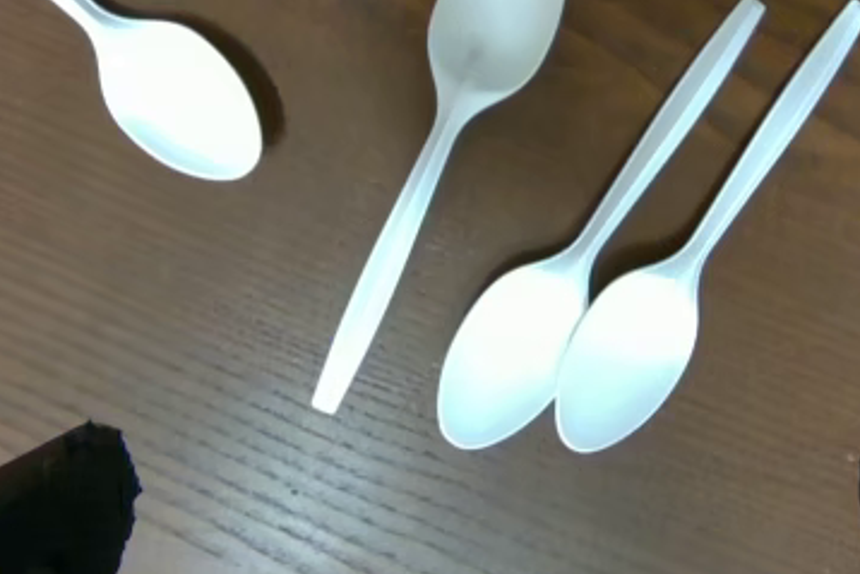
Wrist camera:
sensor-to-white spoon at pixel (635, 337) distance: 23.9 cm.
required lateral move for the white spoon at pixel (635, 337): Right.
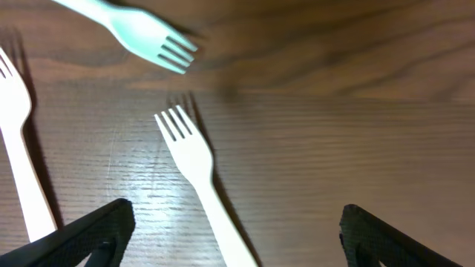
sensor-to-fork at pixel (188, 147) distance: 17.2 cm.
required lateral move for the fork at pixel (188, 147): Left.
